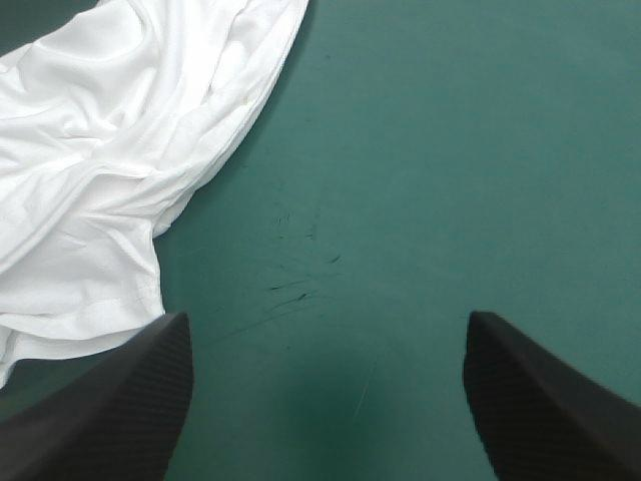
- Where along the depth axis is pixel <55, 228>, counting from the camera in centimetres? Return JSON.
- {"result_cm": 32.7}
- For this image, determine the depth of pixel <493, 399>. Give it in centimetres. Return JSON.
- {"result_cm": 10.5}
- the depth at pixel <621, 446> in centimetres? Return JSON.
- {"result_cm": 6.6}
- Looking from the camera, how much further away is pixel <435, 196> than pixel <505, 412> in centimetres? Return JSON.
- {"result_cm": 24.3}
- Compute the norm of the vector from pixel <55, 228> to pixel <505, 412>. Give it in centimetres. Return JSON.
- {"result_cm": 31.1}
